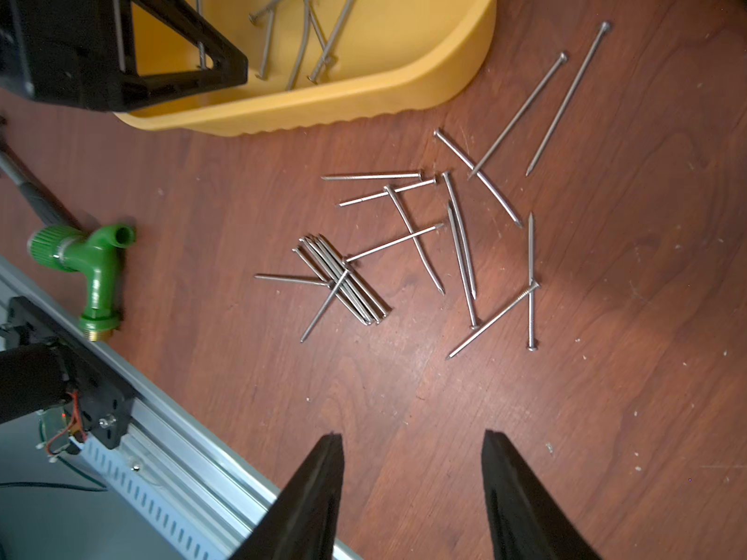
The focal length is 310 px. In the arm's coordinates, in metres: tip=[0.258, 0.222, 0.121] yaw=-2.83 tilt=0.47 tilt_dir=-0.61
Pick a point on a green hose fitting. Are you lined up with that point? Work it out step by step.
Green hose fitting: at (61, 249)
Spot straight below the gripper: (466, 344)
Error right in the picture ≈ -0.355 m
Error up in the picture ≈ 0.051 m
Picture right, in the arm's axes = (cos(yaw), sin(yaw)) = (cos(-2.83), sin(-2.83)) = (-0.952, -0.307)
Picture up, in the arm's axes = (-sin(yaw), cos(yaw)) = (0.307, -0.952)
Move = error right × picture right + error up × picture up = -0.355 × (-0.952, -0.307) + 0.051 × (0.307, -0.952) = (0.354, 0.060) m
Target = tip + move = (0.258, 0.222) + (0.354, 0.060) = (0.612, 0.282) m
Distance to move = √(0.354² + 0.060²) = 0.359 m
Lined up (within 0.02 m)? 0.359 ≥ 0.02, so no
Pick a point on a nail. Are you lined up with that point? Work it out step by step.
Nail: at (605, 24)
Spot straight below the gripper: (466, 344)
Error right in the picture ≈ 0.068 m
Error up in the picture ≈ 0.161 m
Picture right, in the arm's axes = (cos(yaw), sin(yaw)) = (cos(-2.83), sin(-2.83)) = (-0.952, -0.307)
Picture up, in the arm's axes = (-sin(yaw), cos(yaw)) = (0.307, -0.952)
Move = error right × picture right + error up × picture up = 0.068 × (-0.952, -0.307) + 0.161 × (0.307, -0.952) = (-0.015, -0.174) m
Target = tip + move = (0.258, 0.222) + (-0.015, -0.174) = (0.243, 0.048) m
Distance to move = √((-0.015)² + (-0.174)²) = 0.175 m
Lined up (within 0.02 m)? 0.175 ≥ 0.02, so no
